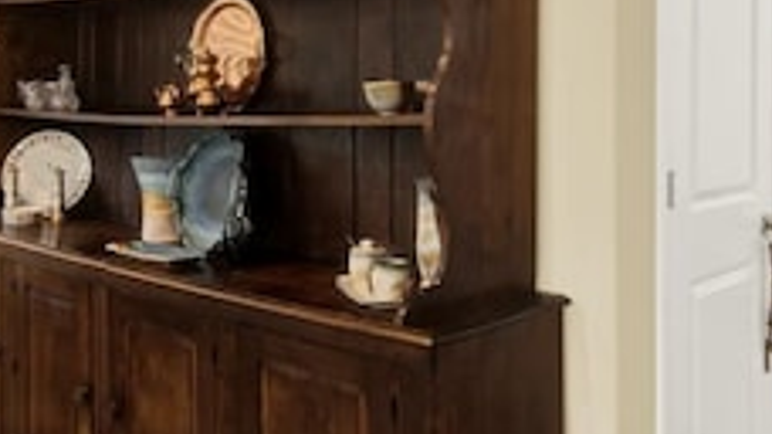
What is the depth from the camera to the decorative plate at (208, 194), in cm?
265.9
